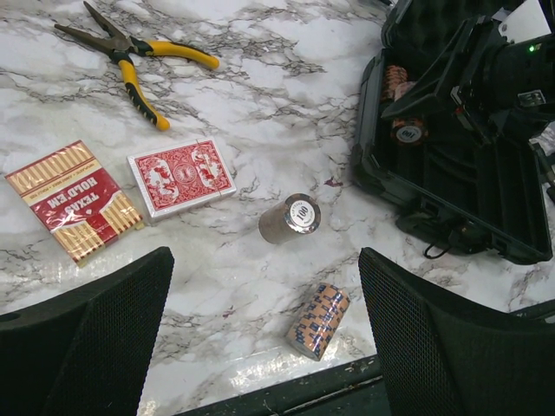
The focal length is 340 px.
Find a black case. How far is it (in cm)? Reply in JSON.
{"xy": [466, 198], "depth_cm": 49.2}
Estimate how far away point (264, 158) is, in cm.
40.0
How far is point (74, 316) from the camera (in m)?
0.079
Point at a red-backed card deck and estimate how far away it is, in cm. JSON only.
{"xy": [179, 177], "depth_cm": 33.3}
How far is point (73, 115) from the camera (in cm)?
32.6
